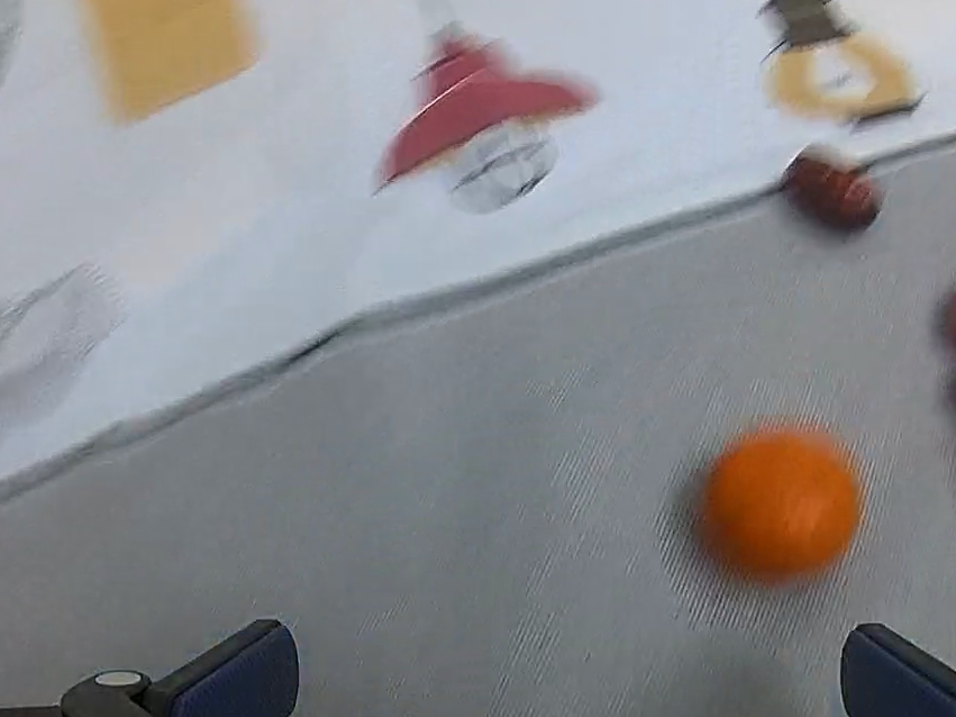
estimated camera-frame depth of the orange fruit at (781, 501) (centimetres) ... 18
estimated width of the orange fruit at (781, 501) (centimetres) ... 4
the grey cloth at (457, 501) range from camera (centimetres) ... 22
